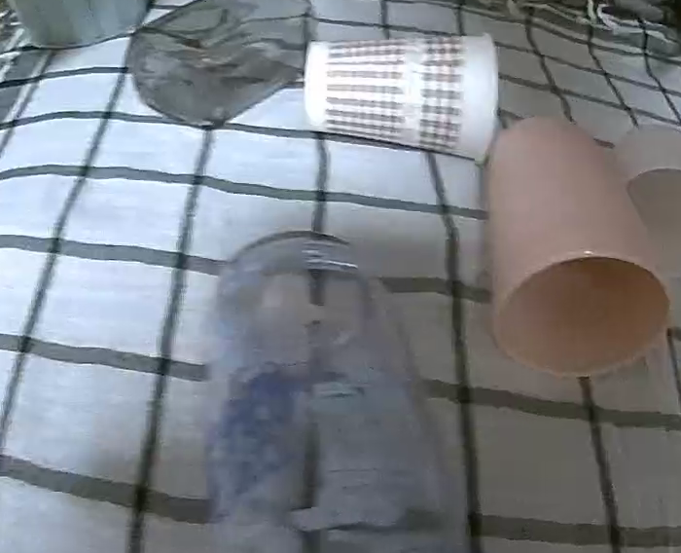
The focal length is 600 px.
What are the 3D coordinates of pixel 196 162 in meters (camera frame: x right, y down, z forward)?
(-0.072, -0.061, 0.299)

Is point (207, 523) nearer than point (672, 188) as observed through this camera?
Yes

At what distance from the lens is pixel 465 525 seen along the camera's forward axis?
7.69 inches

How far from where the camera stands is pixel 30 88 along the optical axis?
340mm

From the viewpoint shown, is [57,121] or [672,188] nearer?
[672,188]

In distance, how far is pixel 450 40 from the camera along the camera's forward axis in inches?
11.39

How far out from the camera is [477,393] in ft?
0.759

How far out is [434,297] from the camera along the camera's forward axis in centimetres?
26.0

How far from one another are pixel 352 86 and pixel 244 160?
0.067 m

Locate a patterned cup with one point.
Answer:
(403, 86)

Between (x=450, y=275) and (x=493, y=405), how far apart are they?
66 mm

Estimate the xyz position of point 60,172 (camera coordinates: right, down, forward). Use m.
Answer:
(-0.142, -0.059, 0.285)

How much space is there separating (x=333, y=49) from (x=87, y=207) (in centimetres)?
14.6

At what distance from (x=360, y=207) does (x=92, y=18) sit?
24.5 centimetres

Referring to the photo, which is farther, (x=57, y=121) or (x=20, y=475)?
(x=57, y=121)

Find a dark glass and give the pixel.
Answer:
(200, 69)

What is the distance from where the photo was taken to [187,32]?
0.984ft

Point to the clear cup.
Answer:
[326, 448]

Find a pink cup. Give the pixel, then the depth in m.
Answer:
(573,250), 0.197 m

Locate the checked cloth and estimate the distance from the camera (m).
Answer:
(47,349), 0.219 m

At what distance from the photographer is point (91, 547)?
0.172m

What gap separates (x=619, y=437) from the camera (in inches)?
8.95
